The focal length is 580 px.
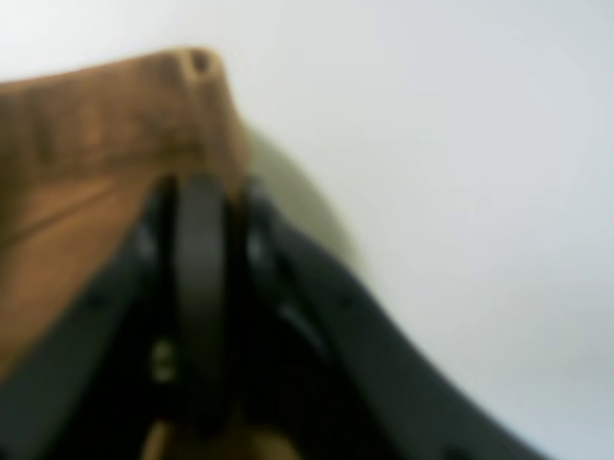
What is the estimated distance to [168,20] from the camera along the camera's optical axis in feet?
0.41

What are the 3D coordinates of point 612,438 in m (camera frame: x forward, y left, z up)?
(0.126, -0.061, -0.042)

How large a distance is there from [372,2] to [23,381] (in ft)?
0.34

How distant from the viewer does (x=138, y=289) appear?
8.6 centimetres

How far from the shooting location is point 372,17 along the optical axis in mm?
128

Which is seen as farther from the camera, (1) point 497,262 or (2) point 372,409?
(1) point 497,262

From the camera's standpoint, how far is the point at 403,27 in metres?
0.13

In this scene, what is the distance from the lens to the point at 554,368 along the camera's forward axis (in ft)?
0.41

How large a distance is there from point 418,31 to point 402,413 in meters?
0.09

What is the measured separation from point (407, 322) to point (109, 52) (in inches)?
3.41

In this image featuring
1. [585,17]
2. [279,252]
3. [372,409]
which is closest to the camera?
[372,409]

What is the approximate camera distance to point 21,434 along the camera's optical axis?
2.21 inches

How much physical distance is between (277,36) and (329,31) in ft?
0.04

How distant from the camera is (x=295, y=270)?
0.09m

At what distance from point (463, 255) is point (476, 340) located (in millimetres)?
18

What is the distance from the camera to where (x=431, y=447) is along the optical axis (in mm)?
60

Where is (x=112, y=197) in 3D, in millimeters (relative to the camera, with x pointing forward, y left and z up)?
(122, 42, 7)

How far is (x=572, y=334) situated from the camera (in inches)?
4.97

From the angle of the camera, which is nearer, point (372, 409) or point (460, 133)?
point (372, 409)

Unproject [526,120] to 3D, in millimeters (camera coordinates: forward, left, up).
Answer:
(128, -44, 22)

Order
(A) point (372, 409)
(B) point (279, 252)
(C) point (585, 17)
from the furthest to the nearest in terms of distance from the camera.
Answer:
(C) point (585, 17)
(B) point (279, 252)
(A) point (372, 409)

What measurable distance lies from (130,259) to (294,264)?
2.6 cm
